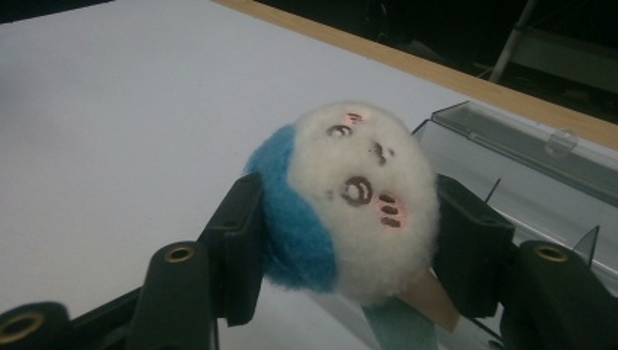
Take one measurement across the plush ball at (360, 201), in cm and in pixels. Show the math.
Real span ≈ 4.0 cm
Endpoints: (266, 219), (435, 188)
Span in pixels = √((435 - 266)² + (219 - 188)²) = 172 px
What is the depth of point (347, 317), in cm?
16.8
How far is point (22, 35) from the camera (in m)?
0.388
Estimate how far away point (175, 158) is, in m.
0.249
